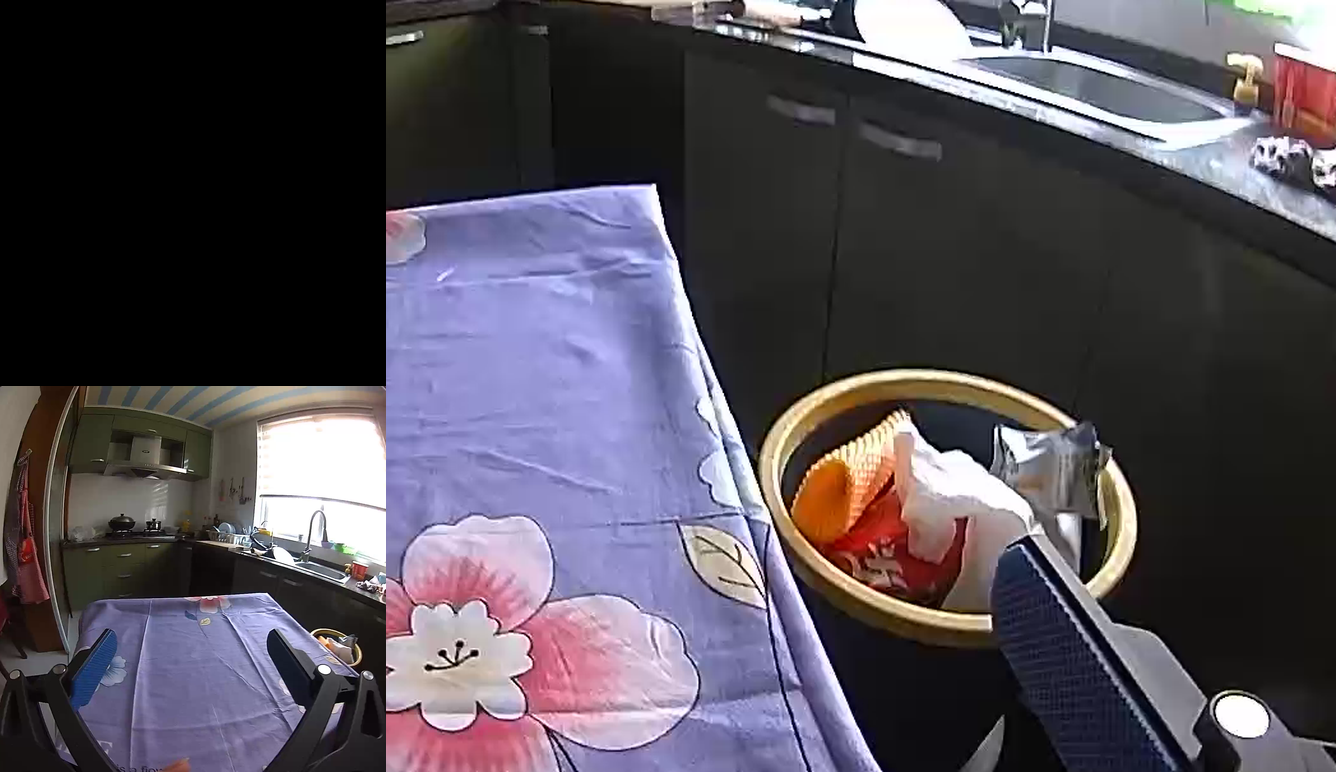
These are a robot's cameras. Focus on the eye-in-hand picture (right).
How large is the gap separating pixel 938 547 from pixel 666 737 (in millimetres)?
233

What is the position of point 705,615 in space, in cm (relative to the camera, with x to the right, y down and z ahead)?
(-5.9, 9.2, 30.0)

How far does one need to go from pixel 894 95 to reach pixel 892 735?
0.697 metres

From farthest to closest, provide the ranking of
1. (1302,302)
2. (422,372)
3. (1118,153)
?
(1118,153) > (1302,302) > (422,372)

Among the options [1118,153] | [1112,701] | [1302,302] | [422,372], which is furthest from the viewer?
[1118,153]

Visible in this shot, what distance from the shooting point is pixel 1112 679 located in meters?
0.089

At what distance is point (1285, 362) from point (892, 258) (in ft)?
1.683

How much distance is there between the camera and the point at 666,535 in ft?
1.101

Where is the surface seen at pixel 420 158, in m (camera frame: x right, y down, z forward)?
(-1.103, -0.584, 1.714)

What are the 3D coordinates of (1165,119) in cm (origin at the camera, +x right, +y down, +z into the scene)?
(45.3, -36.1, 102.1)

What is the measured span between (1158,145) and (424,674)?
2.483ft

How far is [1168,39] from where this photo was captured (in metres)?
1.146

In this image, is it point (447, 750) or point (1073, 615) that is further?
point (447, 750)

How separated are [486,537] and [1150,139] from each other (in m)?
0.703

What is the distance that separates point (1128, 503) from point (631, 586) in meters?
0.305

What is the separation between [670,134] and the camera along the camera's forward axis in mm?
1292

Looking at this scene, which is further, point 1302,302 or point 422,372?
point 1302,302

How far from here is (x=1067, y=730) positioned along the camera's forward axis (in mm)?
98

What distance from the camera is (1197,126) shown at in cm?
84.1

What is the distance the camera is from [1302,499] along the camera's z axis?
653 mm

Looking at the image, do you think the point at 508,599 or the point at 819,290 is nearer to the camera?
the point at 508,599

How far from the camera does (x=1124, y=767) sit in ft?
0.273

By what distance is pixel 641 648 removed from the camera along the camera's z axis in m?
0.282
